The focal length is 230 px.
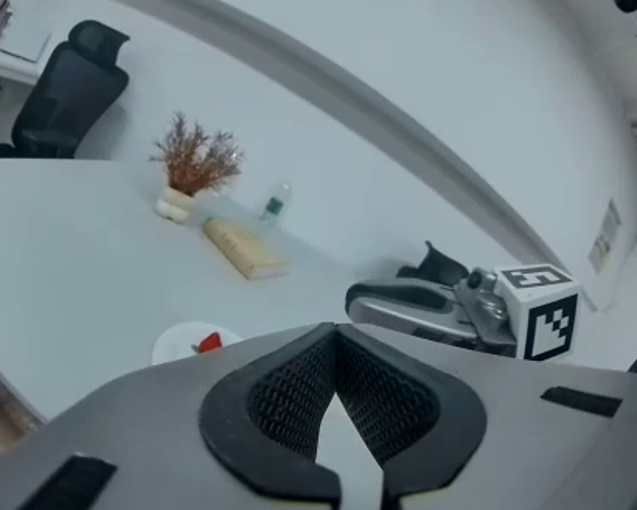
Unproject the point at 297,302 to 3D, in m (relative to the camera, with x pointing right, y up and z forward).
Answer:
(-0.054, -0.123, 0.613)

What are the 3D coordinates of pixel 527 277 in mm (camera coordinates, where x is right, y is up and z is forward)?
(183, -28, 168)

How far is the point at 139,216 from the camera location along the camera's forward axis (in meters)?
0.482

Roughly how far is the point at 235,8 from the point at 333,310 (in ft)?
4.069

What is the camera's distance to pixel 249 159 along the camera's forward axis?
3.235 ft

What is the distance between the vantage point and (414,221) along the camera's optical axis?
115.0cm

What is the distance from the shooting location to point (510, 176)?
95.0cm

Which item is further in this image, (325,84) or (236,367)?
(325,84)

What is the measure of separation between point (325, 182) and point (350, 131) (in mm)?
271

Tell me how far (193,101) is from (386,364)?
123.7cm

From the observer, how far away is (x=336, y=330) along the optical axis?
0.357ft

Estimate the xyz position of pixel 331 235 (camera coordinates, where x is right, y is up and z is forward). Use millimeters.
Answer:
(64, 94, 1138)

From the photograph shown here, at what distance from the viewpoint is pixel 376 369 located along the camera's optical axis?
85 millimetres

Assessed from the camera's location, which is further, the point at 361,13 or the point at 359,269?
the point at 359,269

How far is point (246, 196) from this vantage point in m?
1.043

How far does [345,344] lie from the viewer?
104 mm

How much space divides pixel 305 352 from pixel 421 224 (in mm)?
1214

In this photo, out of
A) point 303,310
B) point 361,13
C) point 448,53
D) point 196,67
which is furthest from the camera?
point 196,67

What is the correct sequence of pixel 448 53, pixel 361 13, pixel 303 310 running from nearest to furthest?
pixel 303 310
pixel 361 13
pixel 448 53

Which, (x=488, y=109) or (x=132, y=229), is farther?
(x=488, y=109)

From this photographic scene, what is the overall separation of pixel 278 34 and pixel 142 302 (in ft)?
3.493

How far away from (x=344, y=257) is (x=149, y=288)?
3.038ft

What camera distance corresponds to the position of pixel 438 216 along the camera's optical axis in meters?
1.154
